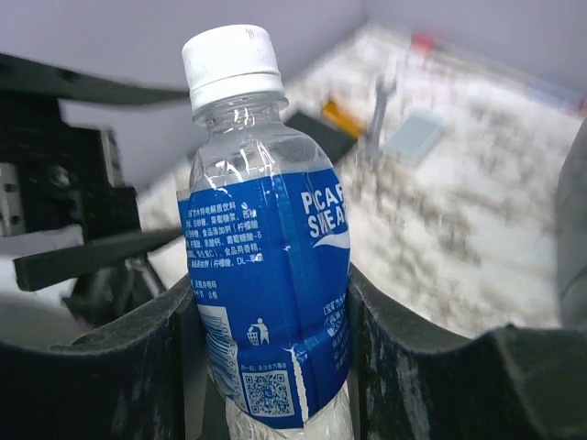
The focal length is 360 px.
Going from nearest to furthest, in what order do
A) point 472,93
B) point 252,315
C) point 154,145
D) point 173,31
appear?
point 252,315 < point 173,31 < point 472,93 < point 154,145

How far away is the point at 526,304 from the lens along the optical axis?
1.532 ft

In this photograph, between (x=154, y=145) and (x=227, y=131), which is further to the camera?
(x=154, y=145)

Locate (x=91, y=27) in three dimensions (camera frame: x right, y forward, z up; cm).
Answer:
(-32.0, 55.4, 30.5)

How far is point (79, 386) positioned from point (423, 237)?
0.551m

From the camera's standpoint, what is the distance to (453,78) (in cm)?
71.5

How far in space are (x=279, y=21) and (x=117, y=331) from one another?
2.619ft

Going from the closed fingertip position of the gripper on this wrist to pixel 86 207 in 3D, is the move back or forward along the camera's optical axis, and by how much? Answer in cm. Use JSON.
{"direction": "forward", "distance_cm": 10.5}

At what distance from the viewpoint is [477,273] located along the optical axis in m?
0.504

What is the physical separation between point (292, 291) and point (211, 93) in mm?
63

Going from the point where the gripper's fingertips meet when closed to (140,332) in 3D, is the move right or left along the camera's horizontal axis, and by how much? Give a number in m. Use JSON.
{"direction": "left", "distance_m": 0.028}

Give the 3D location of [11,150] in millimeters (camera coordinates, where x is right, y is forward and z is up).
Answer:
(-171, 213, 43)

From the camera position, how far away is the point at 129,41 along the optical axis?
0.598 meters

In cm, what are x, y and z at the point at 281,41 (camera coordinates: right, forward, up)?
(-3.3, 77.6, 39.3)

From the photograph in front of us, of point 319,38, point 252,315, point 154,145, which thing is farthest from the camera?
point 319,38

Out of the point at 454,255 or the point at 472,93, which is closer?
the point at 454,255

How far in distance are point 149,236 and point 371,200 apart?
0.429 metres

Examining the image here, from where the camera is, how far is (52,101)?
233mm

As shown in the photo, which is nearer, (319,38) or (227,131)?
(227,131)

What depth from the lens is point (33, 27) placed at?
51.3 cm

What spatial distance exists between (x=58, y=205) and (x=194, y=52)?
0.187 meters

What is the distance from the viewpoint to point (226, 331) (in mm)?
100

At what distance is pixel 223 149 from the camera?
0.105 meters

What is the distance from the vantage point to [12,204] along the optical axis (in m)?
0.211

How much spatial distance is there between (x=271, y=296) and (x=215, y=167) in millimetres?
39

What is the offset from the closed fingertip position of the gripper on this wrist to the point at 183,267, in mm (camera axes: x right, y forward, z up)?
(-194, 489, -60)

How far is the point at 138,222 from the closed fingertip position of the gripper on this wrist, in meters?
0.189
